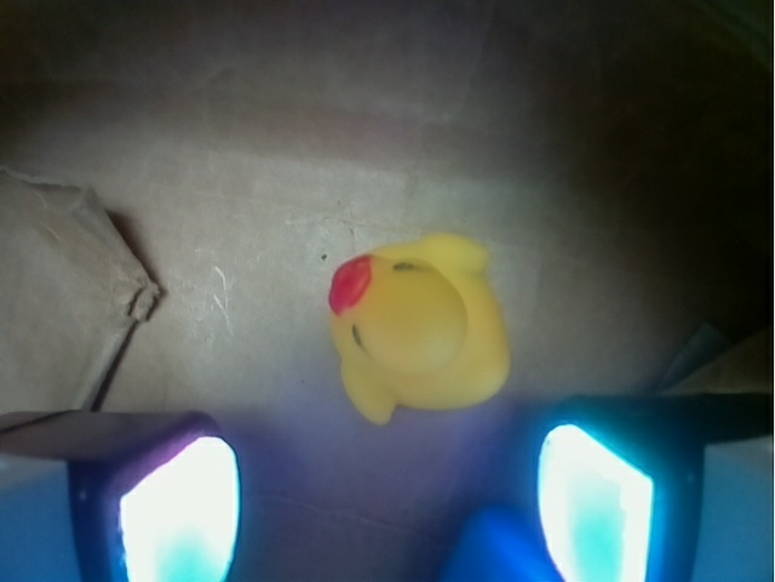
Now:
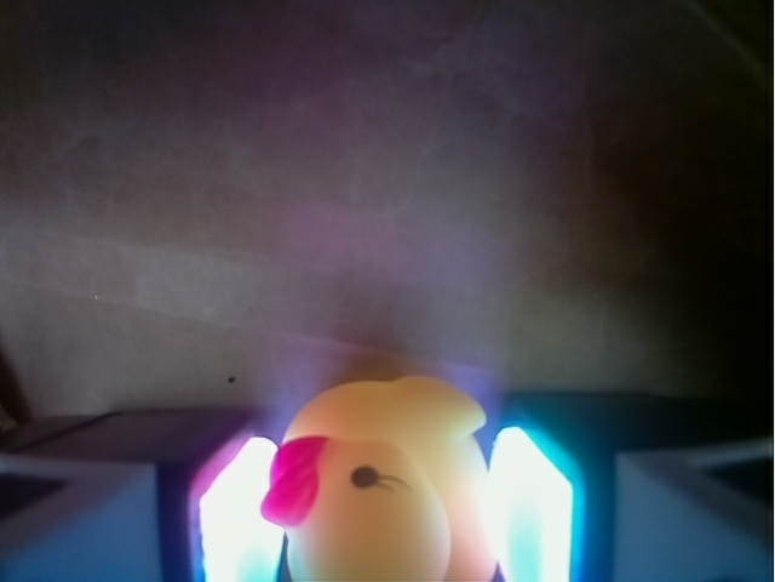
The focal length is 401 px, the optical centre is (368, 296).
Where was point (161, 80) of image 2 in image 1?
[283, 27]
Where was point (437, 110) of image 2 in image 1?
[480, 43]
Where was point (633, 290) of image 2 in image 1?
[642, 185]
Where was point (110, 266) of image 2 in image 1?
[232, 172]
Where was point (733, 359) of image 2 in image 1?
[735, 250]
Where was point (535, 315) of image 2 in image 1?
[562, 207]
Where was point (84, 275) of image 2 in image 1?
[211, 180]
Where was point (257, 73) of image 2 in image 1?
[352, 20]
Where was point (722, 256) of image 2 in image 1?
[712, 156]
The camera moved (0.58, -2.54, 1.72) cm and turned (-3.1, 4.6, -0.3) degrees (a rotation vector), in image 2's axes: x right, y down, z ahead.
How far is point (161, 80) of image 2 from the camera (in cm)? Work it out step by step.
Match in image 1: (283, 27)
Lens distortion: too large to triangulate
Depth ≈ 4.9 cm
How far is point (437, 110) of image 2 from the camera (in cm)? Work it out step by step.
Match in image 1: (480, 43)
Lens distortion: too large to triangulate
Depth ≈ 5.2 cm
